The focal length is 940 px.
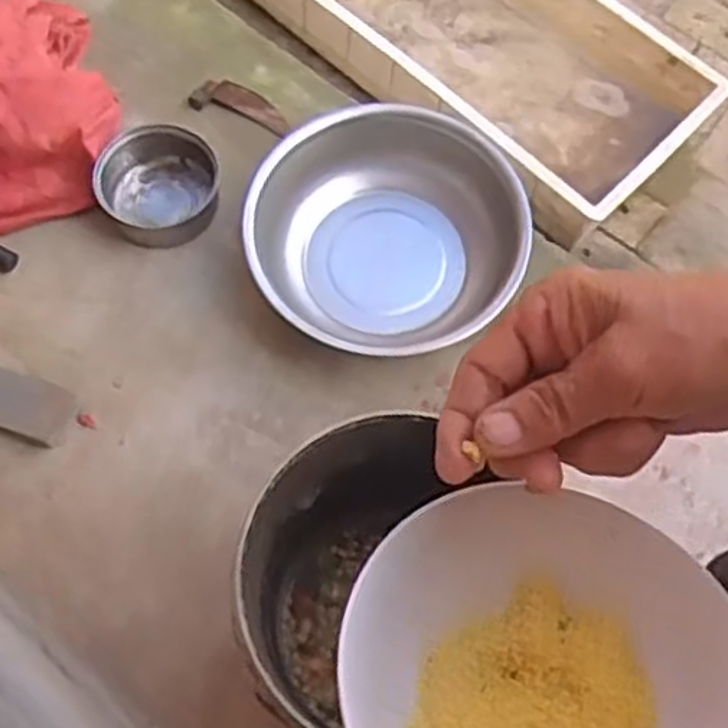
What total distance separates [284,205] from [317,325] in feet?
0.657

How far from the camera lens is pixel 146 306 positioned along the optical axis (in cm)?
131.2

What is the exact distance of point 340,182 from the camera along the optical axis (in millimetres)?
1359

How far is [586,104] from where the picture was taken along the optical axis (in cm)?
156.0

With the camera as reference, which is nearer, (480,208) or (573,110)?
(480,208)

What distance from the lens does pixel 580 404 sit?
0.313m

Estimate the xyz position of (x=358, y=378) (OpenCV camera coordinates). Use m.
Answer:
(-0.007, 0.019, 1.294)

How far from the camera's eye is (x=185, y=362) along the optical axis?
1.292 meters

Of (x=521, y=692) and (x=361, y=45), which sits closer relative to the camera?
(x=521, y=692)

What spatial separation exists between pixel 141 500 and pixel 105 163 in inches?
18.55

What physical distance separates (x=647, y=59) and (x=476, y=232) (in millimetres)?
505

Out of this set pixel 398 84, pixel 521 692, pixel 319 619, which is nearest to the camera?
pixel 521 692

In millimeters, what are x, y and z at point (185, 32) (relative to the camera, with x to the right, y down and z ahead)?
(-292, -543, 1532)

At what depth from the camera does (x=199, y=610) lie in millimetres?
1149

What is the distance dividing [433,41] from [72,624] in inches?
42.28

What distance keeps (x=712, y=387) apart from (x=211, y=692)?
922 mm

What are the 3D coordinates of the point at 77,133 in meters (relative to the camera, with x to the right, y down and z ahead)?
(-0.400, -0.323, 1.324)

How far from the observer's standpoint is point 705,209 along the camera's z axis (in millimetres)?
1539

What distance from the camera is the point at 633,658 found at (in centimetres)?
37.2

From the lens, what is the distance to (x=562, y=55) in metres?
1.620

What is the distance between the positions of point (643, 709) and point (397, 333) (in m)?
0.974

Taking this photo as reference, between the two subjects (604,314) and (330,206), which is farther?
(330,206)

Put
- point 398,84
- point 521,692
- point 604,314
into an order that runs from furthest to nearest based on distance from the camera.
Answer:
1. point 398,84
2. point 521,692
3. point 604,314
